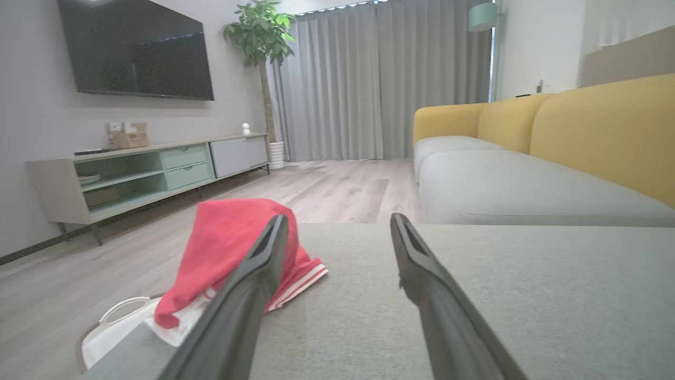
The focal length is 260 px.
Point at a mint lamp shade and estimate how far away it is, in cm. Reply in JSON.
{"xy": [483, 13], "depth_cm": 262.6}
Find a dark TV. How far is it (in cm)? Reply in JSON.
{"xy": [137, 46], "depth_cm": 181.8}
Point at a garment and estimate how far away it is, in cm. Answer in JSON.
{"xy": [230, 220], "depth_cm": 26.1}
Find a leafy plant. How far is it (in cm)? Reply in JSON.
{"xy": [259, 33], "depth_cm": 283.4}
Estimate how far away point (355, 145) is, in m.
3.861
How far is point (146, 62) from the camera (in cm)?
189.4
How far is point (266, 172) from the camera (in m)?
3.322
